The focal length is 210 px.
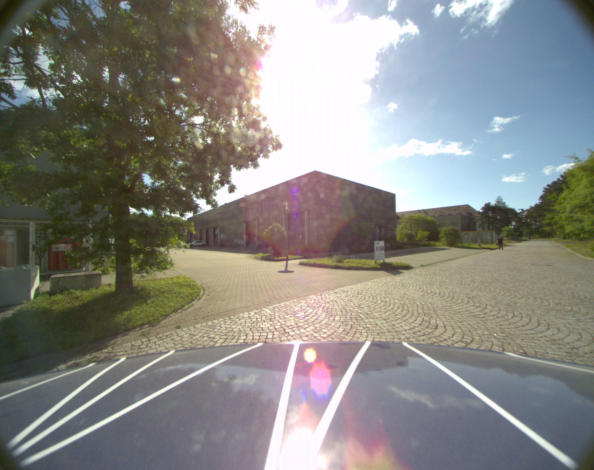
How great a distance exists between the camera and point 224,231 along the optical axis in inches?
2012

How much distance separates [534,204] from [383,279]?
6879cm

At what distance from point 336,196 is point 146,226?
88.6 ft

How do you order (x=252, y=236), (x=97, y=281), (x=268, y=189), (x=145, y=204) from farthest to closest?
1. (x=252, y=236)
2. (x=268, y=189)
3. (x=97, y=281)
4. (x=145, y=204)

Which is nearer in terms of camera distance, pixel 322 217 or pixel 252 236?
pixel 322 217

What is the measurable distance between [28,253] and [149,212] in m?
6.75

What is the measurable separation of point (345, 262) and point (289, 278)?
455 cm

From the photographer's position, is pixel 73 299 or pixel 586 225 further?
pixel 586 225

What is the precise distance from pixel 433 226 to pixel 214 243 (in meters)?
54.1

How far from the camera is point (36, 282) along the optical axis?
5.48m

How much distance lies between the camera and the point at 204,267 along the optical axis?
39.5ft

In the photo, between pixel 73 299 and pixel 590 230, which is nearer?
pixel 73 299

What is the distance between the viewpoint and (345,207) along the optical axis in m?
31.0

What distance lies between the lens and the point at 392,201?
40744mm

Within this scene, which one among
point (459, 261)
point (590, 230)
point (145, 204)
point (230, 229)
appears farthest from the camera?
point (230, 229)

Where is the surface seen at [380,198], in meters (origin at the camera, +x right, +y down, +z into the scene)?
(14.78, -7.05, 37.65)

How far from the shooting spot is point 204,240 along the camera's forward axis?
204 ft

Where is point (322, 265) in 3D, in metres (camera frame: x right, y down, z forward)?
(1.27, 1.48, 11.10)

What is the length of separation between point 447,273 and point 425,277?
5.62 ft

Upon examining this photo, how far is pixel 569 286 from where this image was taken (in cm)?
677

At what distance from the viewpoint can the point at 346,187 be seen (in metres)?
31.3

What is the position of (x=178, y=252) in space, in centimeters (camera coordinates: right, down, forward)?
(-372, 46, 647)

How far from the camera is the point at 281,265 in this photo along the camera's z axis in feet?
41.6
